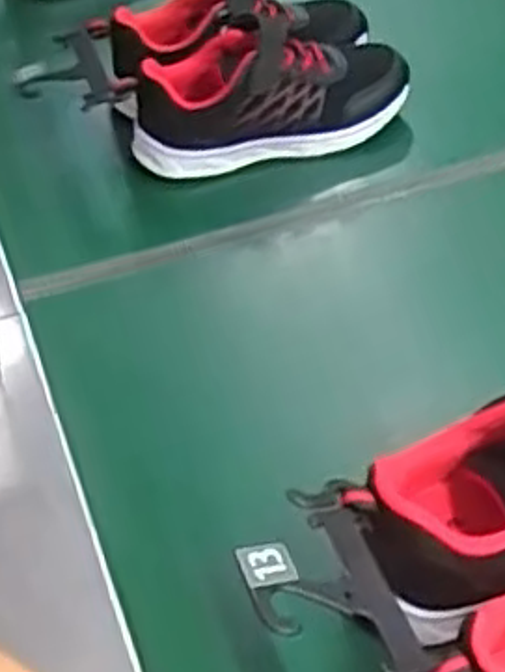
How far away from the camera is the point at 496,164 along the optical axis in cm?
74.8

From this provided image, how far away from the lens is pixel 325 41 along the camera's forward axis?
0.797m

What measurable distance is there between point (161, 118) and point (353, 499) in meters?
0.377

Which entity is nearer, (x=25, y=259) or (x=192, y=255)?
(x=192, y=255)

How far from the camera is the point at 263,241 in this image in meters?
0.702

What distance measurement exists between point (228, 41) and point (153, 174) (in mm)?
110

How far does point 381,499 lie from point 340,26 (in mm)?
470

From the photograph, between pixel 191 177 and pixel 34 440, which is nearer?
pixel 34 440

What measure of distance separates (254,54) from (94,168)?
0.507 ft

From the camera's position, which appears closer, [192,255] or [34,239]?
[192,255]

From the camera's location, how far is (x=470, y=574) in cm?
47.0

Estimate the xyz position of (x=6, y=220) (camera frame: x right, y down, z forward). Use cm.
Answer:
(-18.7, -8.9, 80.4)

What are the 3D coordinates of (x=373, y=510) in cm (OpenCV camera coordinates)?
(5.3, 7.6, 46.9)

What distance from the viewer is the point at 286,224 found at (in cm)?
71.6

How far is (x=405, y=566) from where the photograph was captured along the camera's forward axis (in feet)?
1.579

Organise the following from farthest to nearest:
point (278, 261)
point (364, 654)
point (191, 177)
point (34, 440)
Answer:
point (191, 177) > point (278, 261) > point (34, 440) > point (364, 654)

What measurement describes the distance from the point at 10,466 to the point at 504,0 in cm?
69.2

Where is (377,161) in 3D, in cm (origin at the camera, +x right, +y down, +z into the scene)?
(9.5, -13.3, 78.3)

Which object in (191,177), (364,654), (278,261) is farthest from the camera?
(191,177)

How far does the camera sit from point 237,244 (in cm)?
70.2

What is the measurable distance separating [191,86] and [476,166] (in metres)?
0.214

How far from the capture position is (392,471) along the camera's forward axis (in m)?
0.486

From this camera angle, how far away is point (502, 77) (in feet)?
3.445
